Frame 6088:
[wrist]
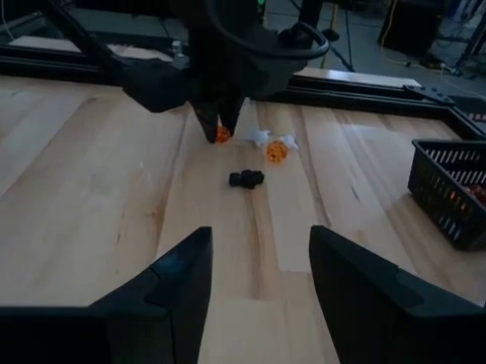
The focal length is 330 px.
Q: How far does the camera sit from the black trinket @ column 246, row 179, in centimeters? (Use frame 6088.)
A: about 31.9 cm
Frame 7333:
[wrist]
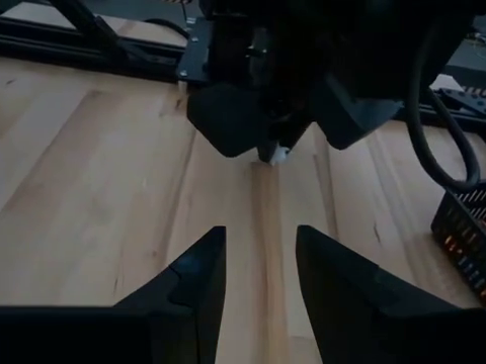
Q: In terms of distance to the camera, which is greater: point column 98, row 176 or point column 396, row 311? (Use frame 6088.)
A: point column 98, row 176
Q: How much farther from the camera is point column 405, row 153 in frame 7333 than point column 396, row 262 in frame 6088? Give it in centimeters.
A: 13.7 cm
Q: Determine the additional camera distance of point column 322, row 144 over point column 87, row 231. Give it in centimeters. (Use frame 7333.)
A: about 13.6 cm
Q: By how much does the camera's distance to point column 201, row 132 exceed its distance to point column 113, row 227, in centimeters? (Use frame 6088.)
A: about 13.6 cm
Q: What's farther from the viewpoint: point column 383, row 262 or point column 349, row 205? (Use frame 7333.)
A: point column 349, row 205
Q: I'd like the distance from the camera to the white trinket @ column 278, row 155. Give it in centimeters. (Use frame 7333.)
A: about 36.0 cm
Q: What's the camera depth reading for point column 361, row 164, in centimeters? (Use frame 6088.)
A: about 38.5 cm
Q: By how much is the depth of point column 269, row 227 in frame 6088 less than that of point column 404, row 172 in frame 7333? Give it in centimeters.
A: 9.6 cm
